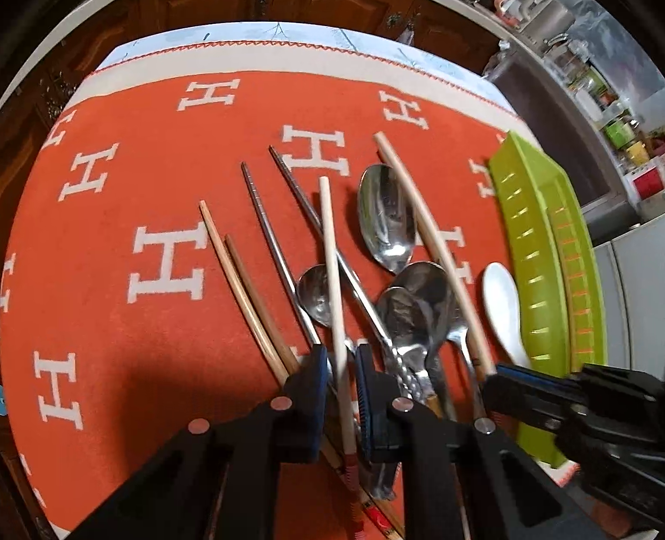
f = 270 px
<question>Measure how far point (207, 410) and the big metal spoon at (385, 218) are from each other. Use a full sentence.</question>
<answer>The distance of point (207, 410) from the big metal spoon at (385, 218) is about 0.141 meters.</answer>
<question>What depth would a depth sensor at the camera report for the orange cloth at (119, 200)? Use a full sentence.</question>
<answer>The camera sees the orange cloth at (119, 200) at a depth of 0.126 meters.</answer>
<question>How far is the orange cloth at (119, 200) from point (339, 153)? Tell me briefly.</question>
<answer>Straight-line distance, the orange cloth at (119, 200) to point (339, 153): 0.153 meters.</answer>
<question>Measure point (175, 142) to the cream chopstick at (330, 261), straight line. Use a full sentence.</question>
<answer>The straight-line distance between point (175, 142) and the cream chopstick at (330, 261) is 0.138 meters.</answer>
<question>What is the Euclidean distance between point (187, 121) and point (437, 393)? Use a full sentence.</question>
<answer>The direct distance between point (187, 121) and point (437, 393) works out to 0.251 meters.</answer>
<question>Which is nearer to the camera, would you say: point (473, 191) or the big metal spoon at (385, 218)? Use a full sentence.</question>
<answer>Of point (473, 191) and the big metal spoon at (385, 218), the camera is closer to the big metal spoon at (385, 218).</answer>
<question>What is the distance between the camera and the cream chopstick at (330, 261)? Use a full sentence.</question>
<answer>The cream chopstick at (330, 261) has a depth from the camera of 0.136 meters.</answer>
<question>Estimate how far from the lens point (187, 121) is. Use a full sentence.</question>
<answer>Point (187, 121) is at a depth of 0.155 meters.</answer>
